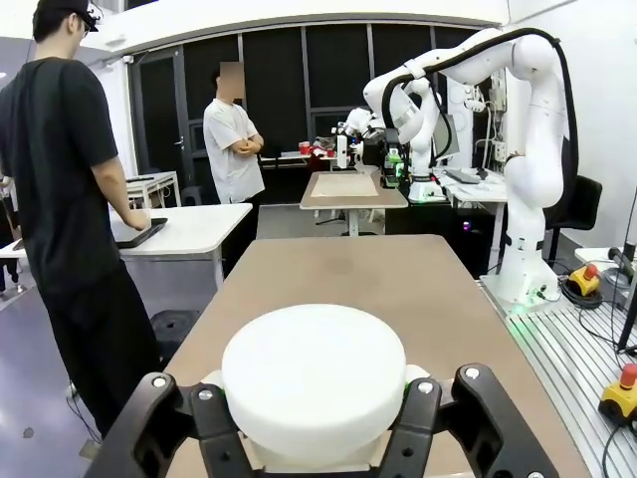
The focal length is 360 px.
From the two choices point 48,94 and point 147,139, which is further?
point 147,139

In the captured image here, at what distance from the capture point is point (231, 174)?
2.39m

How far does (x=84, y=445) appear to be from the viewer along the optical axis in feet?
4.14

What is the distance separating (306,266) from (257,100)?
4115 millimetres

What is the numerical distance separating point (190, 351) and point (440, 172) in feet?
7.87

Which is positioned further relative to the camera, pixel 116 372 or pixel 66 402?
pixel 66 402

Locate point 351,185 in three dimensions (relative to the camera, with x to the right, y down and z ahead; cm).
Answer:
(23.5, -40.3, 238.5)

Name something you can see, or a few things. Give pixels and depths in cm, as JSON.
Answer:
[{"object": "white cap", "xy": [314, 382], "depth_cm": 9.3}]

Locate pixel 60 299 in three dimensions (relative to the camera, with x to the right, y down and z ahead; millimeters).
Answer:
(-750, 156, 858)

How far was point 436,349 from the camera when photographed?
0.56 metres

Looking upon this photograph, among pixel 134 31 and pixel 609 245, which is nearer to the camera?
pixel 609 245

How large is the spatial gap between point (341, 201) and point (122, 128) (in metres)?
4.16

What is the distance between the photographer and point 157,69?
4.41m

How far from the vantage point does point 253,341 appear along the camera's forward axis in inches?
4.33

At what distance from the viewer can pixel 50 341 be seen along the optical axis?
81.27 inches

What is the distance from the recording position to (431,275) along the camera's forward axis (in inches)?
32.53

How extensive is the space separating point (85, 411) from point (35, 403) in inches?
15.61

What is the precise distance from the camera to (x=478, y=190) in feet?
6.62
